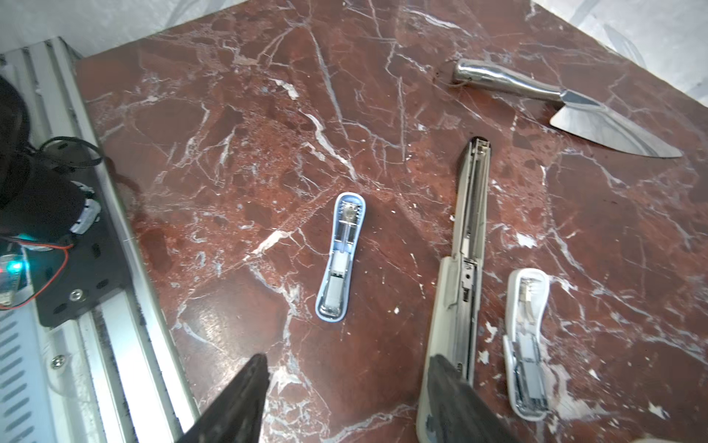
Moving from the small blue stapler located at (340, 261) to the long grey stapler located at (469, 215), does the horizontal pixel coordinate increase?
yes
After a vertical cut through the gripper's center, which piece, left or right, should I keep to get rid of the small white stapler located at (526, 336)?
left
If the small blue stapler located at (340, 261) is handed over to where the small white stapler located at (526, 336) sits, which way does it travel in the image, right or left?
right
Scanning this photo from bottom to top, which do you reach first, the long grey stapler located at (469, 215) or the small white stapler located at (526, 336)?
the small white stapler
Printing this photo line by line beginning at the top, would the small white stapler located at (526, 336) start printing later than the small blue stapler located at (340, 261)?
yes
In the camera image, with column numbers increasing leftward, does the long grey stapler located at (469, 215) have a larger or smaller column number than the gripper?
smaller
